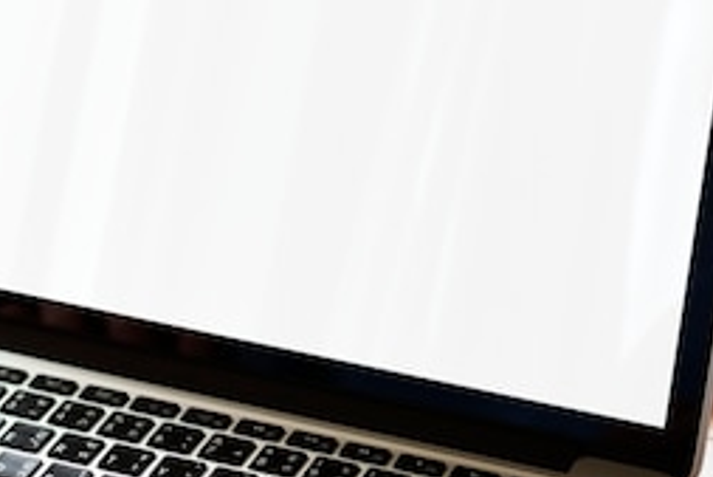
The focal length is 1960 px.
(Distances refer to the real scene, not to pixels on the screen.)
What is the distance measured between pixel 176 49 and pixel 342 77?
0.07m

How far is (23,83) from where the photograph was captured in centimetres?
80

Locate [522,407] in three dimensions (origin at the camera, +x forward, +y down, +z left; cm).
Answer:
(75, 6, -6)

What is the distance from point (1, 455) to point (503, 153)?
225 mm

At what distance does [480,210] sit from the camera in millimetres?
753

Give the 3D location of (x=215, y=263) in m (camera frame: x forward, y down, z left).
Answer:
(0.79, 0.01, 0.06)

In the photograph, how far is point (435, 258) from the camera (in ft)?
2.49

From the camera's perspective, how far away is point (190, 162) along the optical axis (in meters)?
0.79

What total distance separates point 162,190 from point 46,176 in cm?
5

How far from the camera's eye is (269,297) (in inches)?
30.7

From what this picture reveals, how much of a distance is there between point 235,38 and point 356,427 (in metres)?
0.16

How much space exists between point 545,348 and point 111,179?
189mm

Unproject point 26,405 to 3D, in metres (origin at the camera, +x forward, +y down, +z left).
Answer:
(0.78, 0.07, 0.13)

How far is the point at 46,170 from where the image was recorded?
802 millimetres

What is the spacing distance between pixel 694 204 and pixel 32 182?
0.27 metres

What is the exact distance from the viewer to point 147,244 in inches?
31.2

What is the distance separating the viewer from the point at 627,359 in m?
0.74

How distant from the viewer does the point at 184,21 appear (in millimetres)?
784
